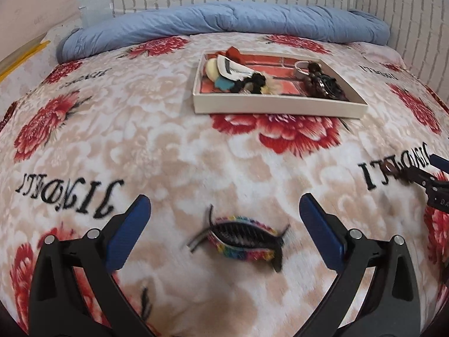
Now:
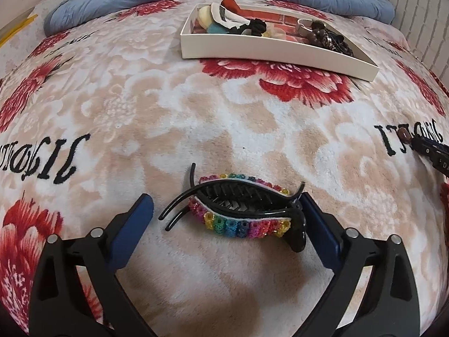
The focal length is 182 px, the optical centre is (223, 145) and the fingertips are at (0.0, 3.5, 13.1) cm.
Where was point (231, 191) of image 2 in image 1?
[237, 229]
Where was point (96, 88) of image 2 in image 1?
[122, 137]
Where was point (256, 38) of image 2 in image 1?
[256, 97]
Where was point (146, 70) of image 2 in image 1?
[165, 123]
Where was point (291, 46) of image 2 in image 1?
[286, 100]
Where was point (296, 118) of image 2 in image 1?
[287, 167]
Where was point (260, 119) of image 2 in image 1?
[258, 171]
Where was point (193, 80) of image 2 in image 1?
[206, 136]
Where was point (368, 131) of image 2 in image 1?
[351, 171]
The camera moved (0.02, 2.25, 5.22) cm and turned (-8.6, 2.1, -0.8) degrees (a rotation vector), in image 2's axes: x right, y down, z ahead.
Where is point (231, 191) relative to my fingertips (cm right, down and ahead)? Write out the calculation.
In image 1: (237, 229)
Lens distortion: small
With the camera's turn undone = (237, 229) rotated by (8.6, -2.1, 0.8) degrees = (229, 198)
Disparity in y = 198 − 191 = 7 px, too small to triangulate
Depth by eye ≈ 10.5 cm
Right of the camera = (x − centre x) × depth ÷ focal length = (231 − 223) × 10.5 ÷ 182 = 0.5 cm
Down from the camera = (y − centre y) × depth ÷ focal length = (191 − 145) × 10.5 ÷ 182 = 2.7 cm
Offset = (right, down, depth) − fingertips = (0.5, 2.7, 10.5) − (0.0, 3.5, 13.1) = (0.5, -0.8, -2.6) cm
Would closing now pinch that exact spot? maybe
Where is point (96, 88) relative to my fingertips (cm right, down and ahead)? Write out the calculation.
In image 1: (122, 137)
Lens distortion: too large to triangulate
Depth by eye ≈ 18.3 cm
Right of the camera ≈ -16.4 cm
Down from the camera ≈ -7.3 cm
Offset = (right, down, depth) − fingertips = (-16.4, -7.3, 18.3) − (0.0, 3.5, 13.1) = (-16.4, -10.8, 5.2) cm
Would closing now pinch that exact spot? no
